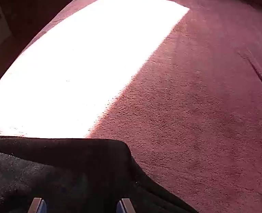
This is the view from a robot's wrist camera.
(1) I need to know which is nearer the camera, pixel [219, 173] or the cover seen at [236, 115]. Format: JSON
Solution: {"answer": "pixel [219, 173]"}
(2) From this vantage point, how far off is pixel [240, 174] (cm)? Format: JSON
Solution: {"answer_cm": 19.4}
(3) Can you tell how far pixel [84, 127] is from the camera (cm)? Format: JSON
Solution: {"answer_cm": 22.5}
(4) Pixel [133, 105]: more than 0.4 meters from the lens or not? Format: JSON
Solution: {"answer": false}
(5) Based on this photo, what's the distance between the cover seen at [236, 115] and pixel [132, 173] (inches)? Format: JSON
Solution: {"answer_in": 6.3}
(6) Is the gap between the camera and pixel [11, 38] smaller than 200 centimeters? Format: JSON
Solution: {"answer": true}
